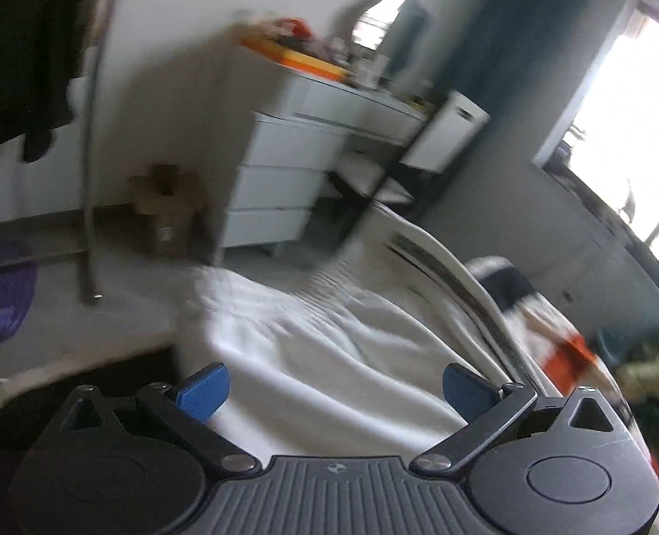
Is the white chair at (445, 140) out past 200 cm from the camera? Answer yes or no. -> No
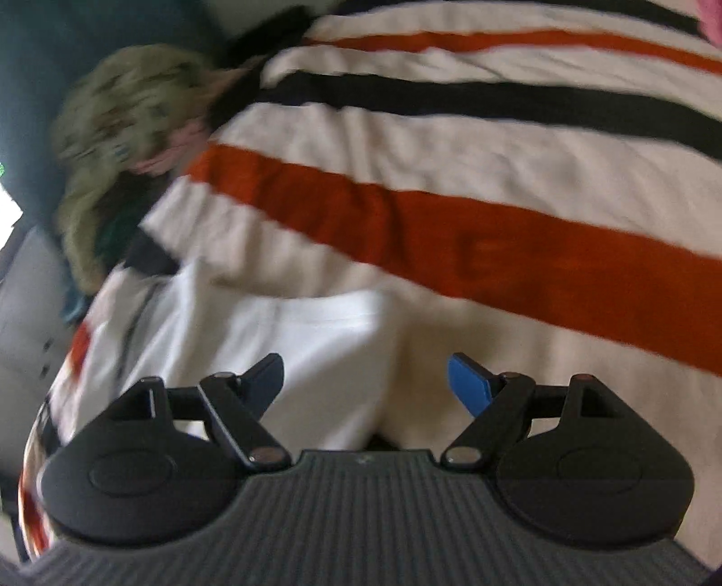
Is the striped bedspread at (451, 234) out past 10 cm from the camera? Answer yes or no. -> Yes
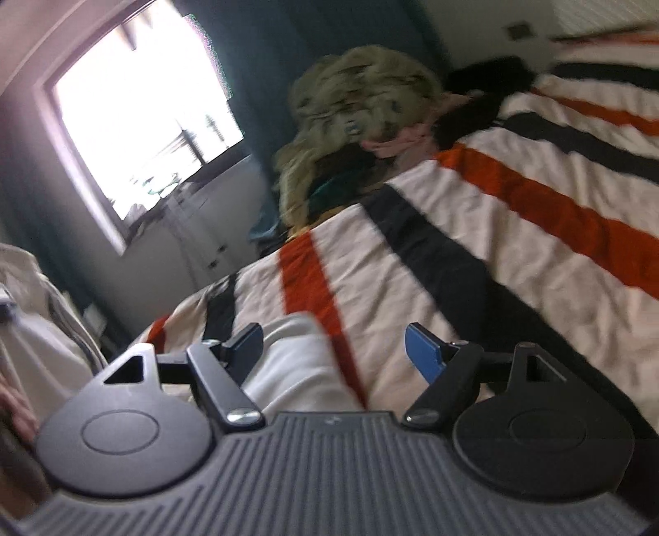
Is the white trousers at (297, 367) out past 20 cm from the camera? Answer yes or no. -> Yes
